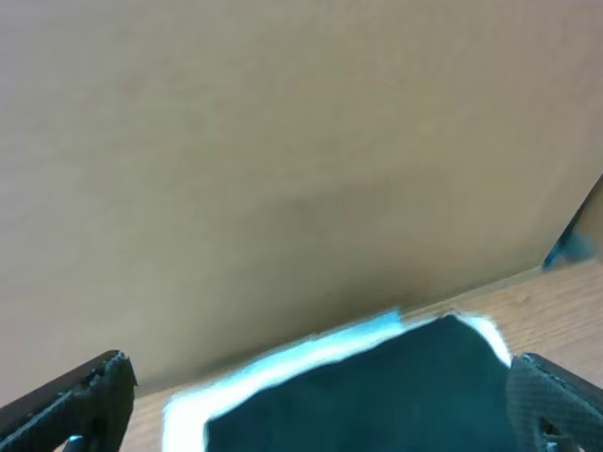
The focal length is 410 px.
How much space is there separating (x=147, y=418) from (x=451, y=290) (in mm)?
351

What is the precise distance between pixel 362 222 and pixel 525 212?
0.188 m

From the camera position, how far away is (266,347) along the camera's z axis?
44.7cm

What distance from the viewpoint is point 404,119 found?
0.923ft

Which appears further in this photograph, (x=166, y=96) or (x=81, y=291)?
(x=81, y=291)

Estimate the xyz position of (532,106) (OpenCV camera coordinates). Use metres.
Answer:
(0.179, -0.092, 0.308)

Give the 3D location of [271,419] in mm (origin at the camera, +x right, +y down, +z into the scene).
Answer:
(-22, 147, 313)

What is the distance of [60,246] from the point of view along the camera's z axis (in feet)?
0.891

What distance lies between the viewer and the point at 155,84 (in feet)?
0.692

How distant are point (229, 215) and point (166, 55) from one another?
12.1 centimetres

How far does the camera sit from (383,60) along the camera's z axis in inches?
9.59

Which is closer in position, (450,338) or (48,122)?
(48,122)

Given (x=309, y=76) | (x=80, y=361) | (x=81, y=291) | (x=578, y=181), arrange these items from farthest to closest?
(x=578, y=181), (x=80, y=361), (x=81, y=291), (x=309, y=76)

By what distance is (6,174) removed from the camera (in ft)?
0.734

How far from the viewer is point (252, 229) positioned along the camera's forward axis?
313mm

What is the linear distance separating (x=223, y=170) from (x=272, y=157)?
3.3cm

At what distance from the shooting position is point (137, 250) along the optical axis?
0.293 metres

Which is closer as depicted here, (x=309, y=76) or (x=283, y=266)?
(x=309, y=76)

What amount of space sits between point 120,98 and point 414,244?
0.281 metres

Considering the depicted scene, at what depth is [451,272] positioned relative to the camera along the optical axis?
0.449 metres

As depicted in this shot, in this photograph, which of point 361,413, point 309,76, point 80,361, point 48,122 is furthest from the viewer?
point 80,361

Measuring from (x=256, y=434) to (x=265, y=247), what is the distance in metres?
0.139

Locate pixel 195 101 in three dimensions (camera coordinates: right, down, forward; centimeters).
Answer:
(-5.7, -6.7, 22.5)
